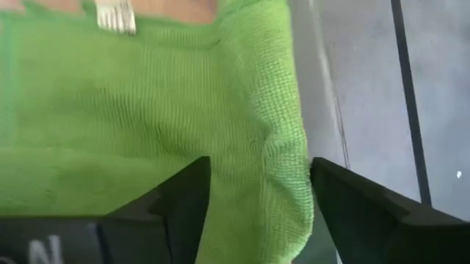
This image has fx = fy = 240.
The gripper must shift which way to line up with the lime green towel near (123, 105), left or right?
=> Left
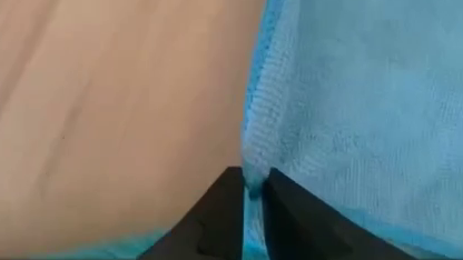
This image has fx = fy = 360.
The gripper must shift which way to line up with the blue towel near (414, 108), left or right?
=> Right
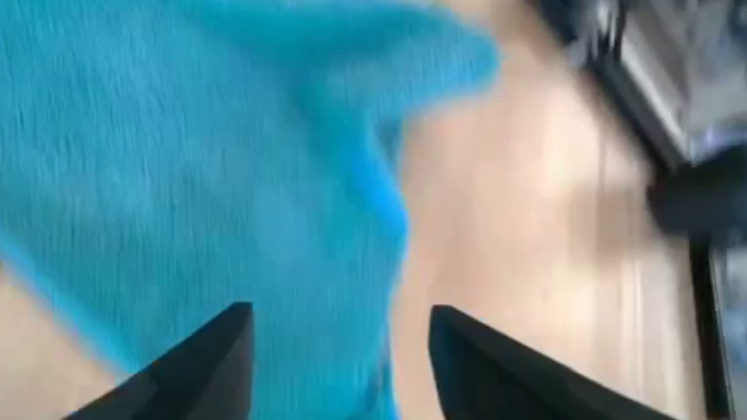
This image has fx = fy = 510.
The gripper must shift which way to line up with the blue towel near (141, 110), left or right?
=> Left
